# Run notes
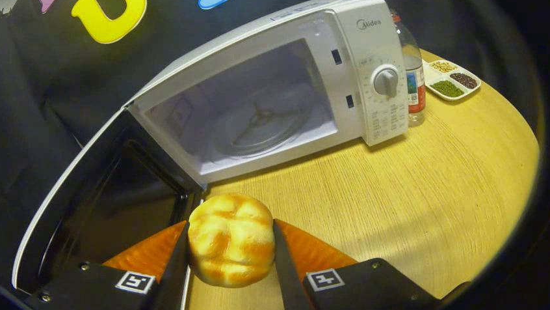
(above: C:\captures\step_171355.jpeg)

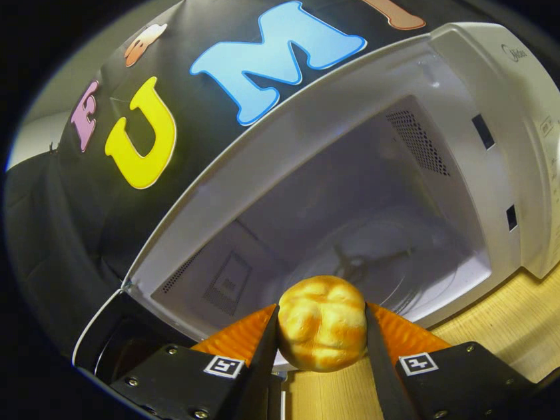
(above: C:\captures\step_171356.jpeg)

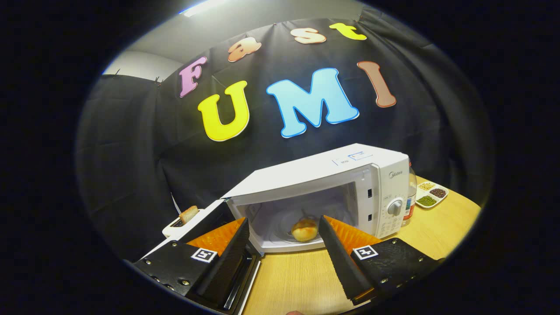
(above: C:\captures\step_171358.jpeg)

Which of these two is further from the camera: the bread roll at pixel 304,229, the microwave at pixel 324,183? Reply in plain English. The bread roll is farther.
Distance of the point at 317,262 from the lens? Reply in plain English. 0.257 m, roughly.
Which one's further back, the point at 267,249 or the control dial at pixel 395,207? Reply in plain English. I'd go with the point at 267,249.
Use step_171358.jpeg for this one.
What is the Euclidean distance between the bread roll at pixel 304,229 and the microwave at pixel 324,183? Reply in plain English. Looks like 0.165 m.
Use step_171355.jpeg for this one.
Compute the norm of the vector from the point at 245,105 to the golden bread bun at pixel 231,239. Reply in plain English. They're about 0.449 m apart.
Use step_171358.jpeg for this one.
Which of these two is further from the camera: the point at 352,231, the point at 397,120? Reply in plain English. The point at 397,120 is further away.
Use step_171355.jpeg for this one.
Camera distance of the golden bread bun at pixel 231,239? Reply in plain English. It's roughly 0.113 m from the lens.
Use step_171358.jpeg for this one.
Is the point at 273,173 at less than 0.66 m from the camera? yes
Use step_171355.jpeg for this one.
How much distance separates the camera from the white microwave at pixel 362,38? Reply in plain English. About 0.193 m.
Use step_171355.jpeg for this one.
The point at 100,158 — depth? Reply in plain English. It's roughly 0.186 m from the lens.
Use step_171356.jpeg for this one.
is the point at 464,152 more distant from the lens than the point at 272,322 no
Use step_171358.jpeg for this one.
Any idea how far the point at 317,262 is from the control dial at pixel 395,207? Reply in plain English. approx 0.230 m
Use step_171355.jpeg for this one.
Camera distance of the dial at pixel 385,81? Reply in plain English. The dial at pixel 385,81 sits about 0.232 m away.
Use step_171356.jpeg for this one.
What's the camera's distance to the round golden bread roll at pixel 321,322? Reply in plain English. Approximately 0.104 m.
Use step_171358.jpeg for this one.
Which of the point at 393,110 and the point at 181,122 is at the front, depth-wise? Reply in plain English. The point at 393,110.
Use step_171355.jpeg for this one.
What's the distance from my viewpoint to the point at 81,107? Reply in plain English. About 0.579 m from the camera.
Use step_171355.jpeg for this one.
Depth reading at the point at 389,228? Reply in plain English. It's about 0.228 m away.
